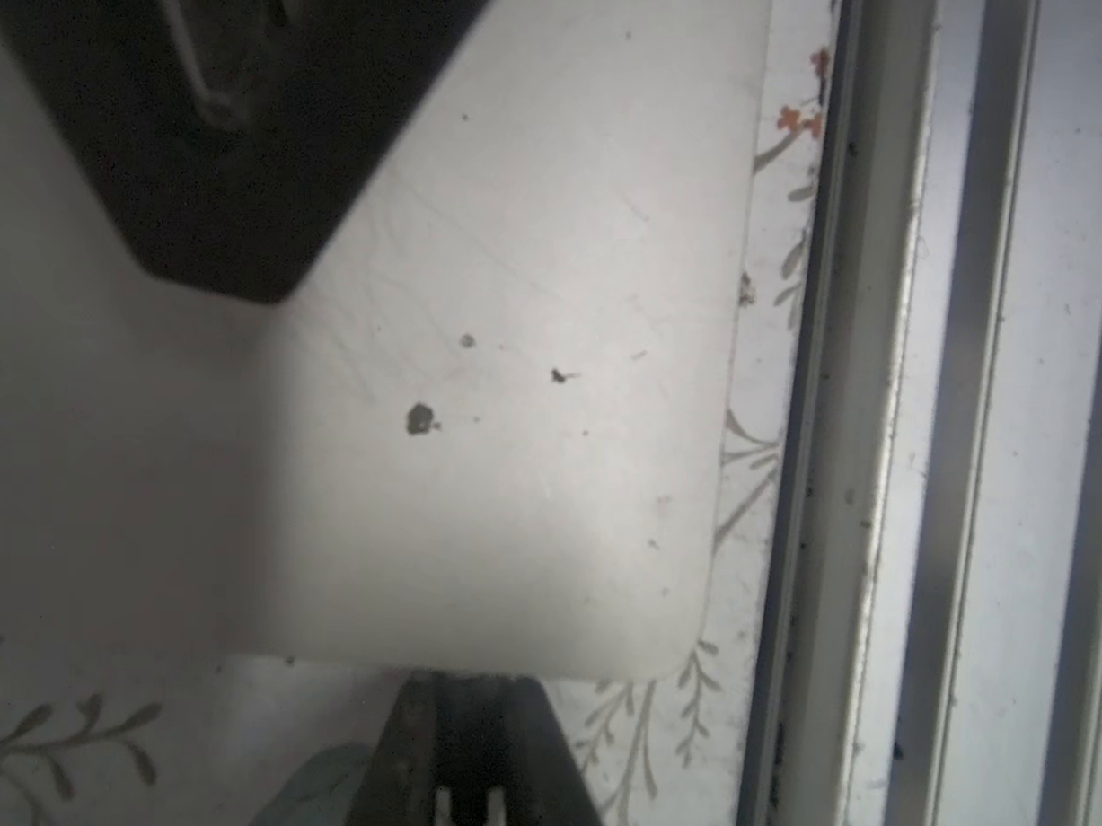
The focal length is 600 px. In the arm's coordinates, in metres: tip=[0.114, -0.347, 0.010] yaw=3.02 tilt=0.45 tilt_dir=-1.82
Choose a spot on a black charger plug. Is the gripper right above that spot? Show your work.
Black charger plug: at (466, 807)
Going straight down, the gripper lands at: (490, 711)
Offset right in the picture: about -0.005 m
Offset up in the picture: about 0.005 m (measured in the arm's xy plane; from this camera angle, the point appears below the landing spot)
Picture right, in the arm's axes = (cos(yaw), sin(yaw)) = (cos(3.02), sin(3.02)) = (-0.993, 0.121)
Picture up, in the arm's axes = (-sin(yaw), cos(yaw)) = (-0.121, -0.993)
Move = offset right * picture right + offset up * picture up = -0.005 * (-0.993, 0.121) + 0.005 * (-0.121, -0.993) = (0.004, -0.006) m
Goal = tip + move = (0.114, -0.347) + (0.004, -0.006) = (0.118, -0.353) m
Length of the move = sqrt(0.004^2 + (-0.006)^2) = 0.007 m
Lined up (within 0.02 m)? 0.007 < 0.02, so yes
